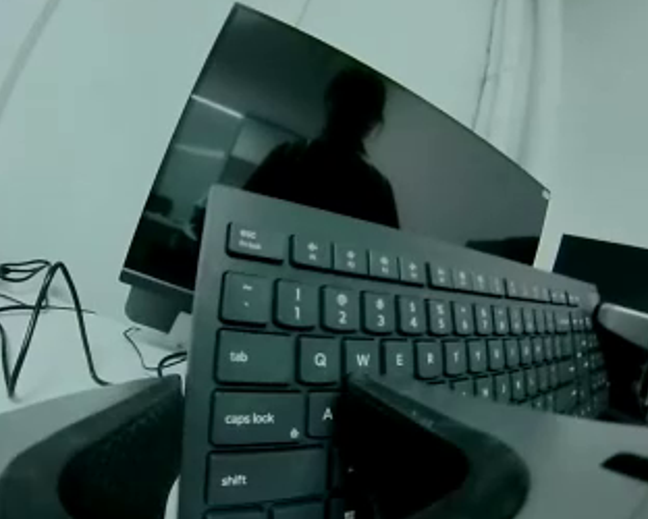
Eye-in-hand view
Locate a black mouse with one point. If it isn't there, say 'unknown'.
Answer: unknown
